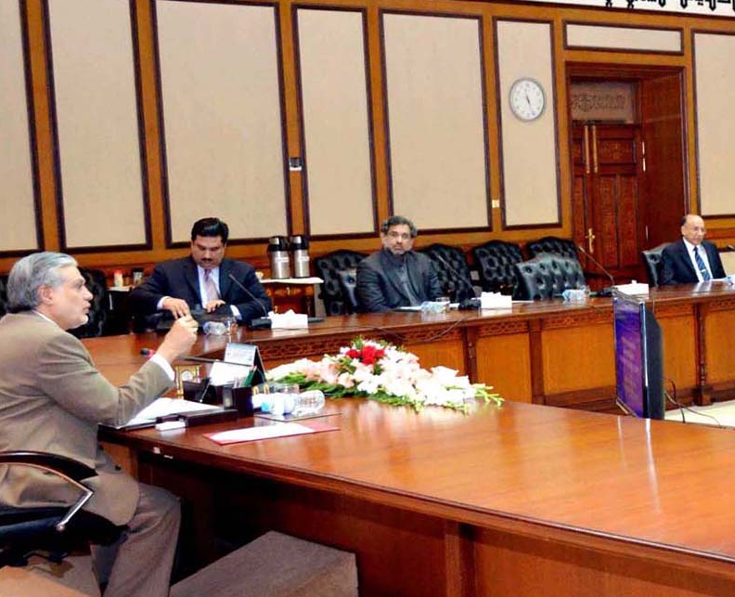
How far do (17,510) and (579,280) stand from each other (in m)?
5.21

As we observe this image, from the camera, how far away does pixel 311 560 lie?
3.68 metres

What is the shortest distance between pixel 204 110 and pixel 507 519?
6.74 metres

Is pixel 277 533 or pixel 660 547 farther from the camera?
pixel 277 533

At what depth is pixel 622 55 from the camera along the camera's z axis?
35.4 ft

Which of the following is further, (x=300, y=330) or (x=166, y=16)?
(x=166, y=16)

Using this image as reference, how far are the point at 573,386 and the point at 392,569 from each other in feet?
10.7

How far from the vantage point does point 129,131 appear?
8305mm

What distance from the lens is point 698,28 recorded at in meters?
11.2

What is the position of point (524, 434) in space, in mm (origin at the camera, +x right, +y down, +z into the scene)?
(400, 347, 3105)

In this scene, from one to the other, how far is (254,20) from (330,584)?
600cm

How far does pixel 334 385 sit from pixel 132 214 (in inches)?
185

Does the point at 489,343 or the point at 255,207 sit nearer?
the point at 489,343

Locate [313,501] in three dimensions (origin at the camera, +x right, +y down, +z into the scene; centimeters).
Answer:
(-17, 64, 385)

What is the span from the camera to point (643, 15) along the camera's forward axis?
35.8 feet

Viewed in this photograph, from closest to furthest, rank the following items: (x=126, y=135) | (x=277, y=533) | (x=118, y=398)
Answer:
(x=118, y=398) < (x=277, y=533) < (x=126, y=135)

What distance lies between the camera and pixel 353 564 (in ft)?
11.9

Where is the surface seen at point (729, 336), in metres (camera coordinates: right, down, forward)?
(2.12, 0.22, 7.16)

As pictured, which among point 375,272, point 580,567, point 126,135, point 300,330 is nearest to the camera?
point 580,567

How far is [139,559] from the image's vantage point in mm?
3362

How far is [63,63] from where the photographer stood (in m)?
8.03

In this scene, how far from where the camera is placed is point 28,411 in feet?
10.5

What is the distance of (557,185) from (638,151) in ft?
4.84
